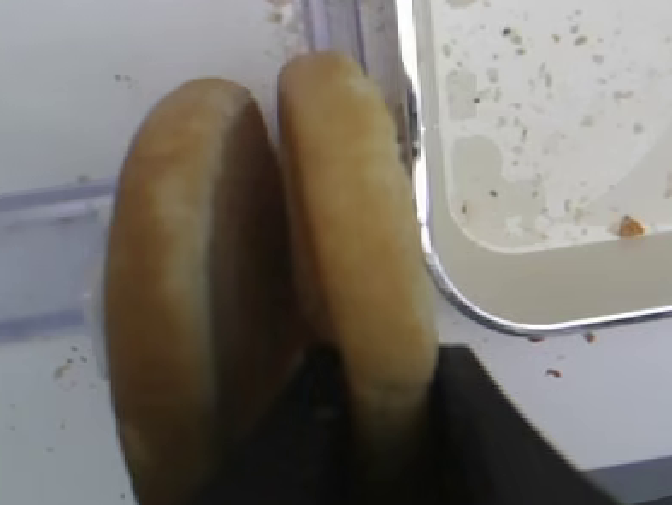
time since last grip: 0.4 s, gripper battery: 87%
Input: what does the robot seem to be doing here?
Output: handling a split bun
Input: Pixel (423,447) further away than pixel (633,77)? Return JSON.
Output: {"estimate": false}
Input: Say the depth of pixel (168,142). [inches] Return JSON.
Output: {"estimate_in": 5}
Input: camera to the shiny metal tray at (660,278) distance pls
[inches] Return JSON.
Output: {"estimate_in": 8}
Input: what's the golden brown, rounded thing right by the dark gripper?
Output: it looks like a bread bun, split into two halves.
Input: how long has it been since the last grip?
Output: 0.4 s
Input: Estimate the camera's range to pixel (390,52). [inches] Return JSON.
Output: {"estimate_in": 7}
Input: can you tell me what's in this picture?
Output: a dark gripper is at a split bun on a white surface, next to a metal-rimmed tray with crumbs in it.
